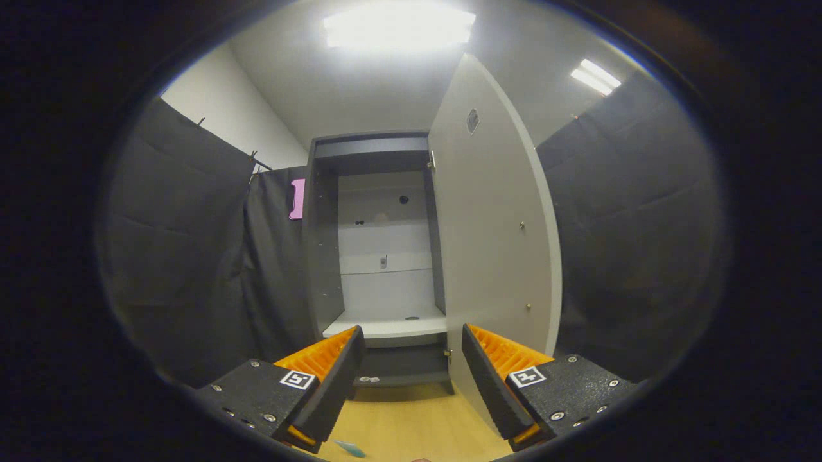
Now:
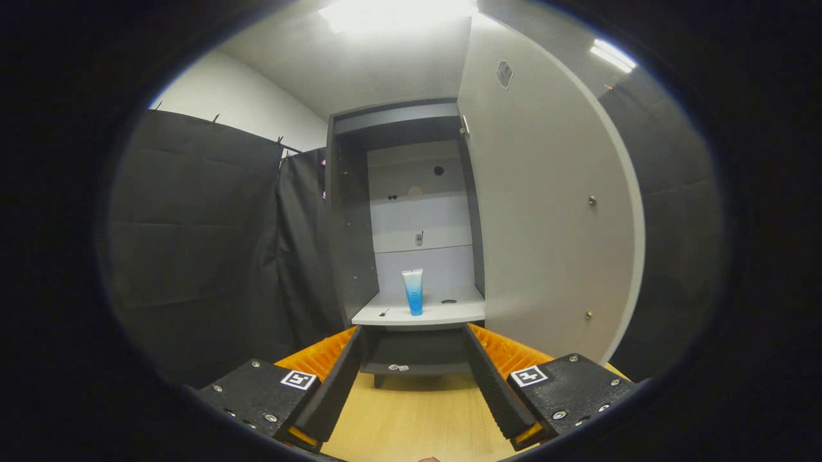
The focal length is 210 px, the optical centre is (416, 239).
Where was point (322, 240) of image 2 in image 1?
[286, 260]
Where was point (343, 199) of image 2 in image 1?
[317, 220]
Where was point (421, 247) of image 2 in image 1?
[385, 270]
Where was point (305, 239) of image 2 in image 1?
[270, 258]
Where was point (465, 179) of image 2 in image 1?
[427, 209]
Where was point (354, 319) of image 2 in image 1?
[325, 333]
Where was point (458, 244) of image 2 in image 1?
[419, 267]
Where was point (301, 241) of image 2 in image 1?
[266, 259]
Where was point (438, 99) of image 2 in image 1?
[411, 133]
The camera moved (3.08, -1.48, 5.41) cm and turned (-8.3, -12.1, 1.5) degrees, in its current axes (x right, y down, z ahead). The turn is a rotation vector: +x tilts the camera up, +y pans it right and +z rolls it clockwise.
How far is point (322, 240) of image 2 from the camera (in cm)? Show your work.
Same point in image 1: (286, 260)
Lens distortion: too large to triangulate
Depth: about 101.8 cm
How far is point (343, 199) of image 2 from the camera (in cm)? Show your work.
Same point in image 1: (317, 220)
Lens distortion: too large to triangulate
Depth: about 50.9 cm
